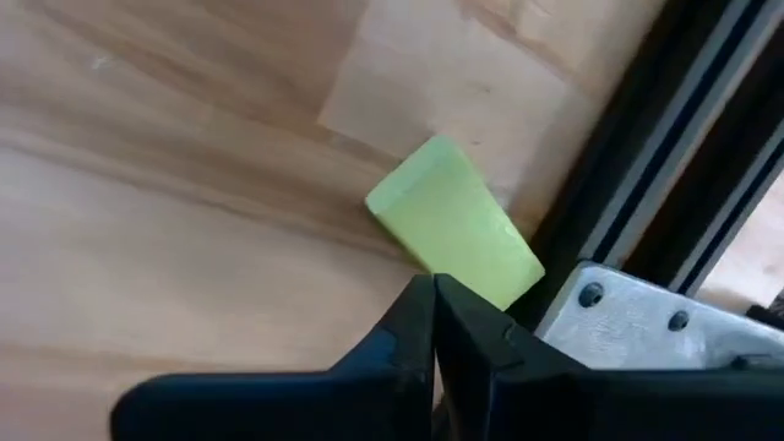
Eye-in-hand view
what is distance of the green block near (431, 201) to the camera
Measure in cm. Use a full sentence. The green block near (431, 201) is at a depth of 12.1 cm.
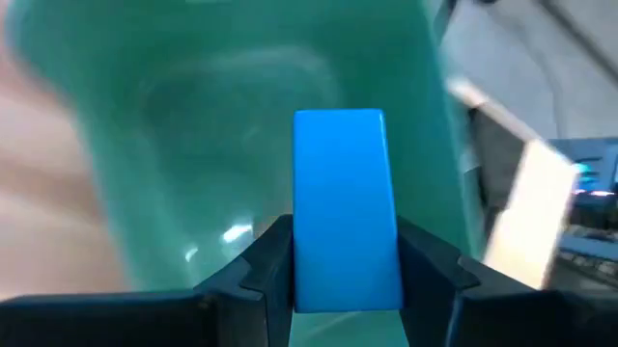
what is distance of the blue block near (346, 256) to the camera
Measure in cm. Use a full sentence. The blue block near (346, 256) is at a depth of 8.5 cm.
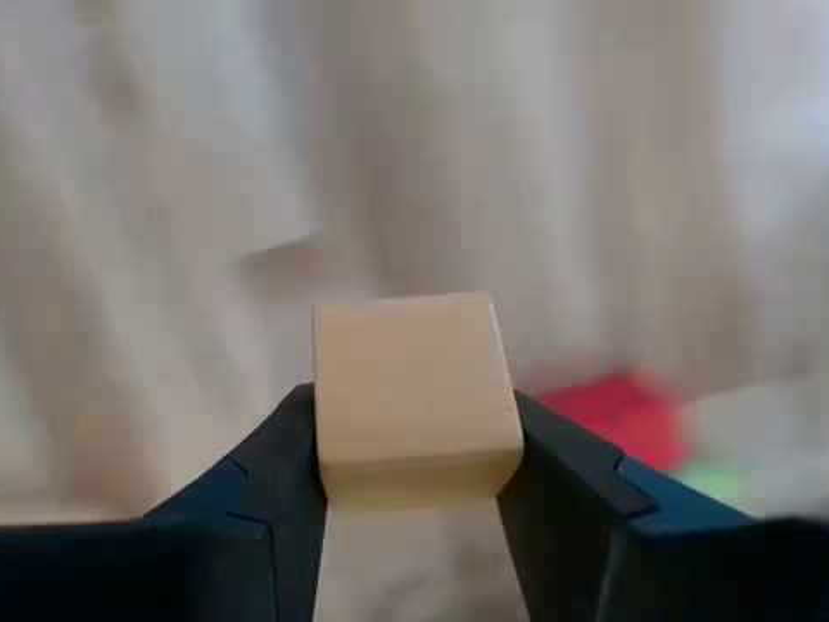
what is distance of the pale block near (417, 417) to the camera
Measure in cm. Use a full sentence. The pale block near (417, 417) is at a depth of 8.6 cm.
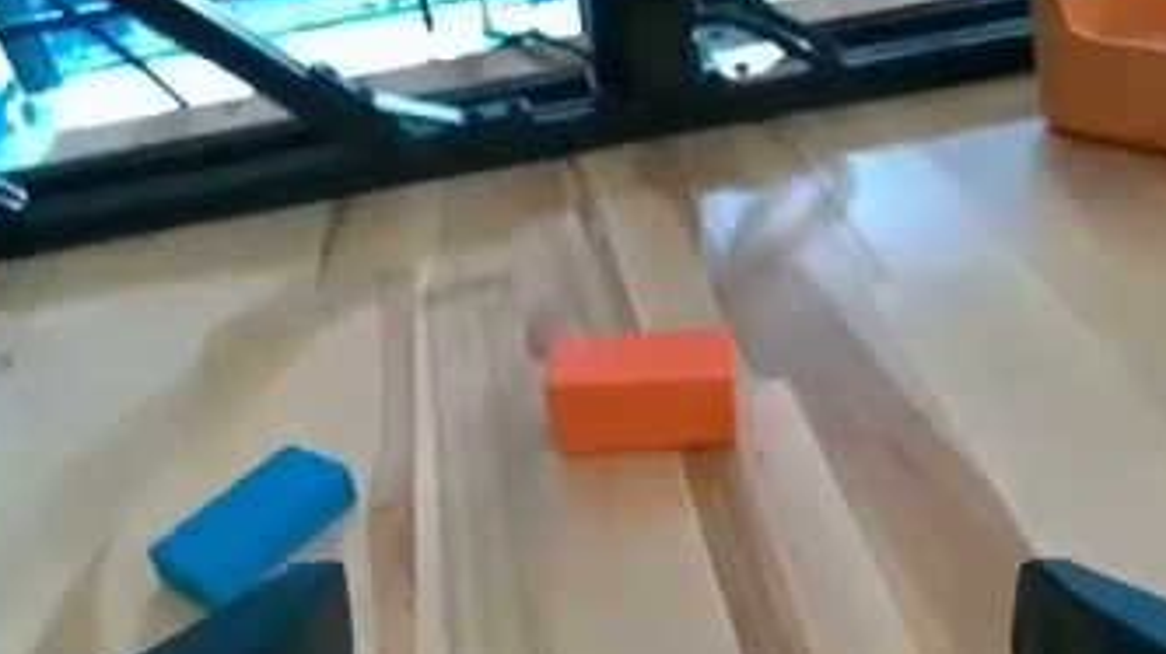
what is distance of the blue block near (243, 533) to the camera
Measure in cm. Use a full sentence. The blue block near (243, 533) is at a depth of 35.0 cm.
